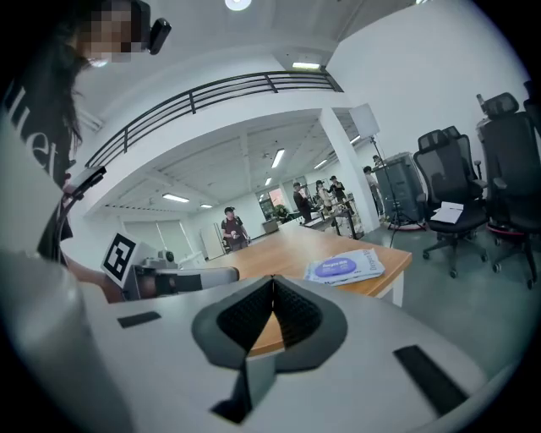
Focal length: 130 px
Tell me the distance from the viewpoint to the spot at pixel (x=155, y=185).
257.4 cm
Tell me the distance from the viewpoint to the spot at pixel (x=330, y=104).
189.4 cm
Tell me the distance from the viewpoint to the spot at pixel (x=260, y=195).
550.6 cm
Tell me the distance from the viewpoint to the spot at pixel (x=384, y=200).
161.3 cm
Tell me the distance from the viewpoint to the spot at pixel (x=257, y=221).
547.2 cm
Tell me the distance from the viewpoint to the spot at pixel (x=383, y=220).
203.9 cm
